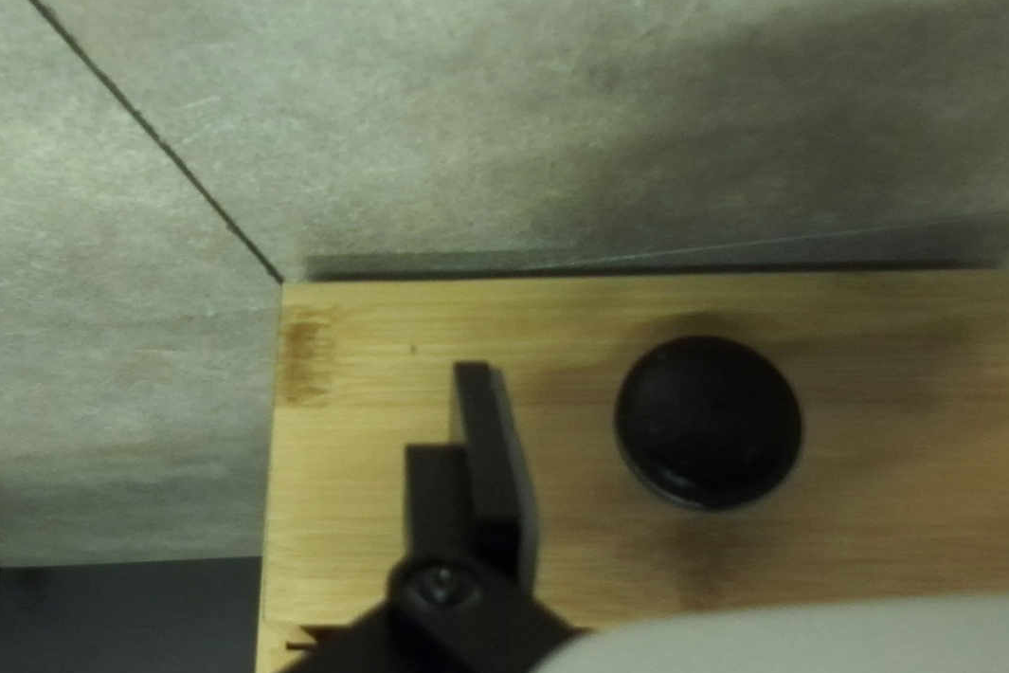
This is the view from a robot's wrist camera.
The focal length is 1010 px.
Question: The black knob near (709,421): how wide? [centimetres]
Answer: 3.4 centimetres wide.

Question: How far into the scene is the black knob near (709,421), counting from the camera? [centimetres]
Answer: Approximately 19.0 centimetres.

